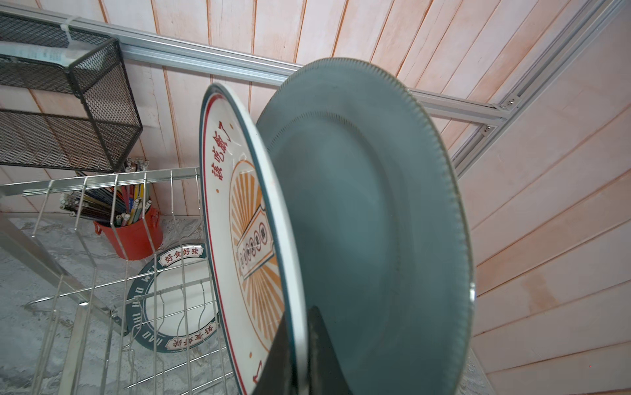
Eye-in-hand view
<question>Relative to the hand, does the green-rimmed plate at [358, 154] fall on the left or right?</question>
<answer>right</answer>
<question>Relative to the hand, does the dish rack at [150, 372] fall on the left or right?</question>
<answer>left</answer>
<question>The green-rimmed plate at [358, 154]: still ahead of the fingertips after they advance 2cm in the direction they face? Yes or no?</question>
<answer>yes</answer>
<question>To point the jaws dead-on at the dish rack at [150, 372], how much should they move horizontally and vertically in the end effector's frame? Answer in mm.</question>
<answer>left: 250mm / down: 332mm</answer>
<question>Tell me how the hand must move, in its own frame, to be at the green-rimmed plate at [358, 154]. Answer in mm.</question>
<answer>right: 32mm / up: 53mm / forward: 49mm</answer>
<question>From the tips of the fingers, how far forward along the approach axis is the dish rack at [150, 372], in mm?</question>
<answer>roughly 147mm</answer>
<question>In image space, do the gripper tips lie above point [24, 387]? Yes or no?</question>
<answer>yes</answer>
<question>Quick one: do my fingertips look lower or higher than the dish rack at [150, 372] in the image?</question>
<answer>higher</answer>
